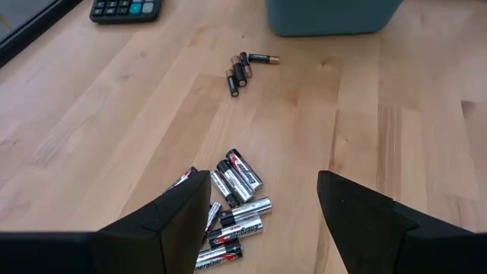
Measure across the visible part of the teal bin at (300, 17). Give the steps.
Actual size ≈ 17.6 cm
Edges: (268, 18), (390, 18)
Size in the image = 390 − 268 = 122 px
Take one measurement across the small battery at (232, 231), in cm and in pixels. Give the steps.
Actual size ≈ 5.0 cm
Edges: (208, 240), (262, 222)
Size in the image = √((262 − 208)² + (240 − 222)²) = 57 px
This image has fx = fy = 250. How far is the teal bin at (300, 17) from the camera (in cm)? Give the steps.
Depth = focal length × actual size ÷ size in the image = 250 × 17.6 ÷ 122 = 36.1 cm
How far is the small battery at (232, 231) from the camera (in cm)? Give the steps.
Depth = focal length × actual size ÷ size in the image = 250 × 5.0 ÷ 57 = 21.9 cm
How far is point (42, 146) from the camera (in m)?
0.29
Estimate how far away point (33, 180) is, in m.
0.27
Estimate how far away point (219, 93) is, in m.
0.33
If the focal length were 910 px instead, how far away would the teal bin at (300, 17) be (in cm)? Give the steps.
Depth = focal length × actual size ÷ size in the image = 910 × 17.6 ÷ 122 = 131.3 cm
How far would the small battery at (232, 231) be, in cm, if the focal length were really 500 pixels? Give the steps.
Depth = focal length × actual size ÷ size in the image = 500 × 5.0 ÷ 57 = 43.9 cm
